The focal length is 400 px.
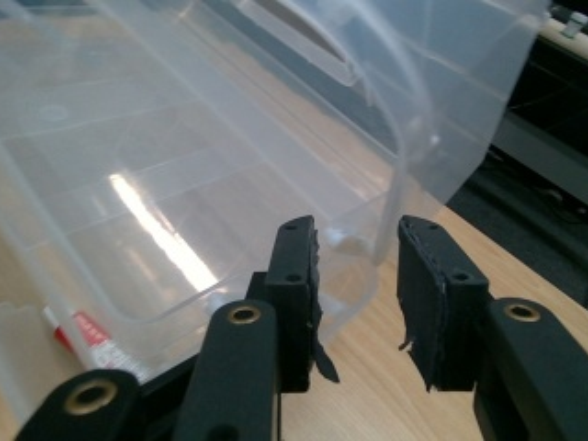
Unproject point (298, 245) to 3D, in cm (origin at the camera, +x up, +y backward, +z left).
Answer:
(-0.6, -9.2, -0.1)

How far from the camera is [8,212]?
12.75 inches

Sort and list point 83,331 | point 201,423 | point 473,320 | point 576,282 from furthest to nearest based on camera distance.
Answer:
point 576,282 > point 83,331 > point 473,320 > point 201,423

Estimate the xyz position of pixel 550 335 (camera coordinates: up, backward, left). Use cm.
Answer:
(-1.8, -5.9, -4.0)

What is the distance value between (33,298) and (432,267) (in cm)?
29.8

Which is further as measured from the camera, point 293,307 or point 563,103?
point 563,103

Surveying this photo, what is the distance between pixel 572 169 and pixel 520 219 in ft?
1.036

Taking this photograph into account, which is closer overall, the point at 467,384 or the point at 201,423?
the point at 201,423

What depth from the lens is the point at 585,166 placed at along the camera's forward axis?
4.558 ft

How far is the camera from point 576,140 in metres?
1.612

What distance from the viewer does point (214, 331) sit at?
0.066 metres

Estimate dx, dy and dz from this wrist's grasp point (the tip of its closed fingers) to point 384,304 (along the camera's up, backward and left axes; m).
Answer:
(-0.069, -0.246, -0.065)

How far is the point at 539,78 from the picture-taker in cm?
157.2

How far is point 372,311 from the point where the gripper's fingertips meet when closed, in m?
0.254

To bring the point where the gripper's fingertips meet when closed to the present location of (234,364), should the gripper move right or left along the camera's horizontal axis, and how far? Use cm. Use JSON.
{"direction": "left", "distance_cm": 2.6}

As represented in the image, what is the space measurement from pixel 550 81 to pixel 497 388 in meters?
1.897

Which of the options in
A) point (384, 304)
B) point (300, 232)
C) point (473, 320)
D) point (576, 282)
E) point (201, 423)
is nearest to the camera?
point (201, 423)

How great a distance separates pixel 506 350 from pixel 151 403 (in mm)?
55

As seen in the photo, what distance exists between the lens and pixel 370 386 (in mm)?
299

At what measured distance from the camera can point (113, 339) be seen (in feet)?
0.870

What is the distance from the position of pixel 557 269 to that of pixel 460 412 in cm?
151.2

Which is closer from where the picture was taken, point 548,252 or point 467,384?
point 467,384

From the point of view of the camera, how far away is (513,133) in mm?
1503

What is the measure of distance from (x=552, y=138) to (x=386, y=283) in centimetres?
144.9

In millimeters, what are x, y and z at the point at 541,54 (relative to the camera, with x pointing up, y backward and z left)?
(405, -923, -601)

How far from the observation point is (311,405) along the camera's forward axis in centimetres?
28.0

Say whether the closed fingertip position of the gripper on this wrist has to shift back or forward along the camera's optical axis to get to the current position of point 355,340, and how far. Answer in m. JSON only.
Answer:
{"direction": "forward", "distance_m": 0.213}
